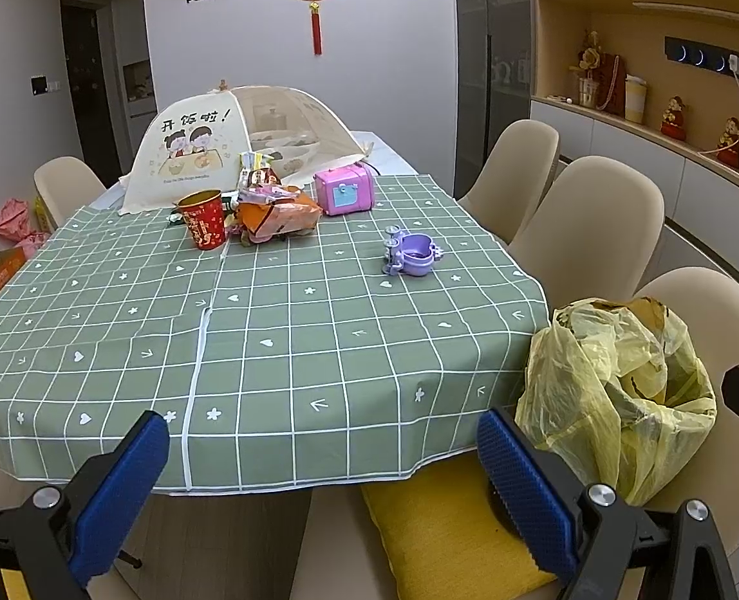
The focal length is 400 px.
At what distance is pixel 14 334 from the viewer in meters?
0.405

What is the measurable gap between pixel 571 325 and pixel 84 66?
4442mm

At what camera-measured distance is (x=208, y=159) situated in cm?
77.7

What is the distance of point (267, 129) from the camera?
1.069 m

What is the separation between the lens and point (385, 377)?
0.377 metres

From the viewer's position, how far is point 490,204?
1.412 metres

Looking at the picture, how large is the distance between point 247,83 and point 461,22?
129.8 centimetres

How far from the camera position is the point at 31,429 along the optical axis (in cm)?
29.0

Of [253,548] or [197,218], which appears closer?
[197,218]

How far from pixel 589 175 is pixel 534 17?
0.906 m

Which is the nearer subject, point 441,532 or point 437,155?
point 441,532

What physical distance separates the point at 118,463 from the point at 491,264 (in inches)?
22.01

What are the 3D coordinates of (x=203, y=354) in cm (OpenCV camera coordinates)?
(-17.9, 5.9, 39.8)

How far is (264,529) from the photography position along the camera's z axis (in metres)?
0.976

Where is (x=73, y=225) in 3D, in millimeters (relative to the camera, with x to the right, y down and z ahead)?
(-688, -183, 724)

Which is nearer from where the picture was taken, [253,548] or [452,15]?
[253,548]

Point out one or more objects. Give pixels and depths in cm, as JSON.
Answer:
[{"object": "worktop", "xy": [261, 349], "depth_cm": 41.0}]

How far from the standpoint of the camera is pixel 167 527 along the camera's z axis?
939 mm
